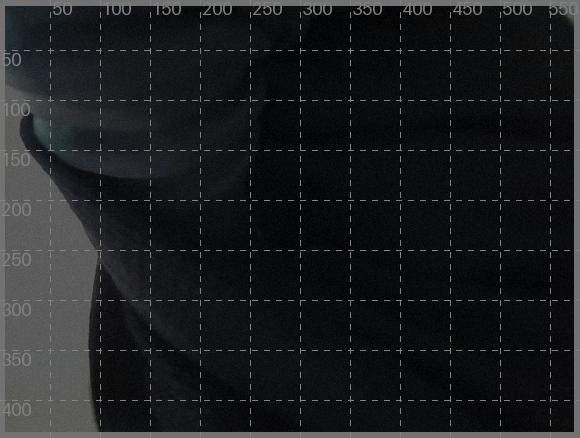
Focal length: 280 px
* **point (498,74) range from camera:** 6.6 centimetres
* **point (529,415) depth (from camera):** 6.2 centimetres
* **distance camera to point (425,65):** 6.6 centimetres
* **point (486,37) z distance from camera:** 6.4 centimetres
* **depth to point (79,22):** 3.6 centimetres
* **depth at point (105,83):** 3.8 centimetres
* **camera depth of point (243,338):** 5.7 centimetres
